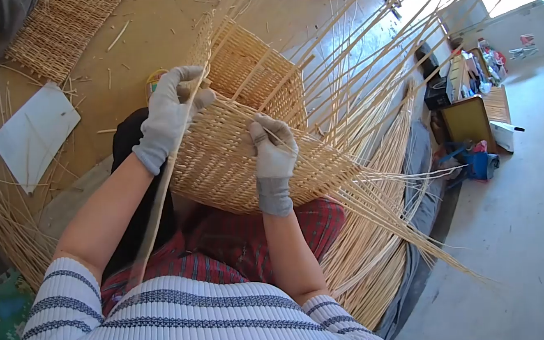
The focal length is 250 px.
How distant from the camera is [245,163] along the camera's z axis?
544 millimetres

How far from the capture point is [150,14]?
81.6cm

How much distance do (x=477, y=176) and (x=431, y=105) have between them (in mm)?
798

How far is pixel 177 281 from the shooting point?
271 millimetres

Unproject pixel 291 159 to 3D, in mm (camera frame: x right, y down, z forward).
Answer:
(33, -18, 426)

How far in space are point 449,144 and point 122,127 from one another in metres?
2.614

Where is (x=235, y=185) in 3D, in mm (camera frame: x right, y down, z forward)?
(-85, 38, 599)

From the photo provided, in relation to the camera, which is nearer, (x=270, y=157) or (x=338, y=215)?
(x=270, y=157)

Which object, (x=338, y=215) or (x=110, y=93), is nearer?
(x=338, y=215)

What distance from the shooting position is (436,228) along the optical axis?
177.2 cm

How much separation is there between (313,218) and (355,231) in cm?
61.1

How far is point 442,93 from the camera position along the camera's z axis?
1.782 metres

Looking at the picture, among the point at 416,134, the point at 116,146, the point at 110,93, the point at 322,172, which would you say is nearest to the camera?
the point at 116,146

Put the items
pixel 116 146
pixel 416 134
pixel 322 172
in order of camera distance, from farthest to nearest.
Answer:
pixel 416 134 > pixel 322 172 > pixel 116 146

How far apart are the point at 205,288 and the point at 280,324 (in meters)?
0.100

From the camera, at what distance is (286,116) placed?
863 mm

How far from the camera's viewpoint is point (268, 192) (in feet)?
1.376

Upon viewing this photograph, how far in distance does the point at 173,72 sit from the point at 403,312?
1.755 metres

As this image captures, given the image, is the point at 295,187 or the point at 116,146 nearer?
the point at 116,146

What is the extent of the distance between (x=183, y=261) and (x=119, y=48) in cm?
81.3

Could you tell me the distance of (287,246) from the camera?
1.372 ft

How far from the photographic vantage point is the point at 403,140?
148.3 cm

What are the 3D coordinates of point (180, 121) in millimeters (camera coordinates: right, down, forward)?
(-135, -70, 353)
